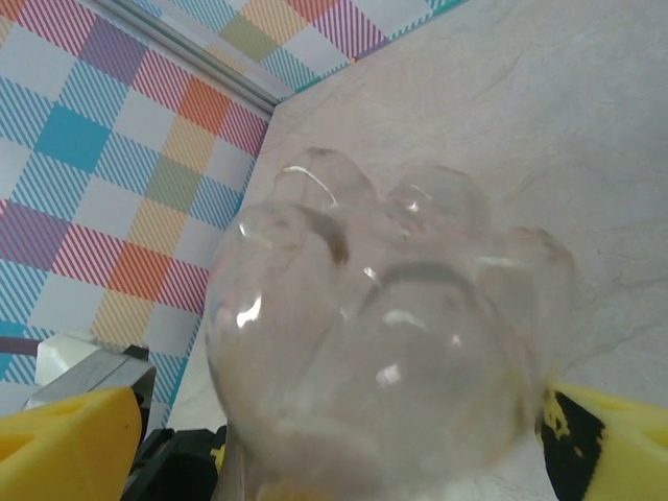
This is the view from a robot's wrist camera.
### distance camera the spot at (311, 141)
(Unit: cm) A rough figure will do.
about 67 centimeters

### distance camera the spot at (50, 219)
(Unit: cm) A rough figure will do.
about 65 centimeters

### distance camera the spot at (139, 379)
(Unit: cm) A rough figure will do.
about 15 centimeters

### distance camera the spot at (201, 45)
(Unit: cm) A rough figure will do.
about 77 centimeters

### distance camera the spot at (132, 36)
(Unit: cm) A rough figure will do.
about 73 centimeters

### distance camera the spot at (564, 390)
(Unit: cm) A rough figure will do.
about 9 centimeters

### Determine the distance from the spot at (139, 379) to the spot at (311, 141). (Unit: cm) A rough figure will do.
about 56 centimeters

### is the camera less than 20 centimeters away from the spot at (545, 229)
True or false?
false

